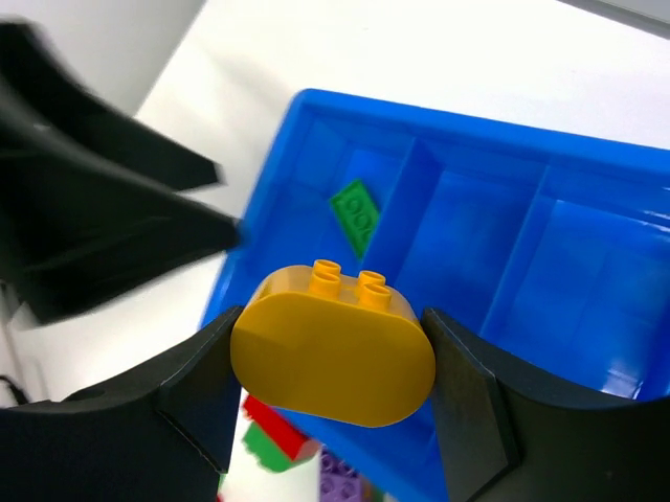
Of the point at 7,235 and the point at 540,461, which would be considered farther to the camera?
the point at 7,235

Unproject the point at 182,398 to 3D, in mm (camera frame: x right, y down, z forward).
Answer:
(-33, 29, 84)

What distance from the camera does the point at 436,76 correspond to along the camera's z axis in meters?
0.329

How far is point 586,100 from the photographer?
10.63 inches

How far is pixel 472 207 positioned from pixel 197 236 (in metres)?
0.194

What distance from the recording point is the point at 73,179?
144 mm

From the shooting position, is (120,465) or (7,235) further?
(7,235)

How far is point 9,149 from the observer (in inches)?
5.04

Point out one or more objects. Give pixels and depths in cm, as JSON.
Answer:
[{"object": "yellow lego", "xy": [333, 347], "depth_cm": 11.9}]

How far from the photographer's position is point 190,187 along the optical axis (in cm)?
25.0

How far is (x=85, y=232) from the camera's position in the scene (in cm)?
15.3

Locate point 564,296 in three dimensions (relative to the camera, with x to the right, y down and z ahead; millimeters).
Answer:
(137, 25, 252)

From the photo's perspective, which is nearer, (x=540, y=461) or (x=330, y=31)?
(x=540, y=461)

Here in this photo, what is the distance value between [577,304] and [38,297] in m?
0.272

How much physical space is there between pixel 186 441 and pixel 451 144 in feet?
0.696

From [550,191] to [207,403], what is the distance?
8.61 inches

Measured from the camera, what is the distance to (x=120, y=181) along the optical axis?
15.1 centimetres

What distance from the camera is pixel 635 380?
22.7 cm
